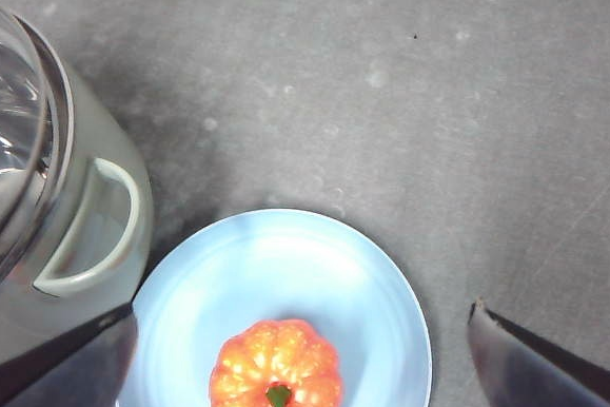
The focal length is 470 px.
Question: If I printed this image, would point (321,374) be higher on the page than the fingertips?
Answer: No.

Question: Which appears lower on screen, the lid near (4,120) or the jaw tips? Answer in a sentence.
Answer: In the image, the jaw tips appear lower than the lid near (4,120).

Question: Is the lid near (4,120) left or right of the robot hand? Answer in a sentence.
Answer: In this image, the lid near (4,120) sits on the gripper's left.

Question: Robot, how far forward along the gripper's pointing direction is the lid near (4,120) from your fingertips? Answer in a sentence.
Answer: In the pointing direction, the distance still to close between the jaws and the lid near (4,120) is 0.230 m.

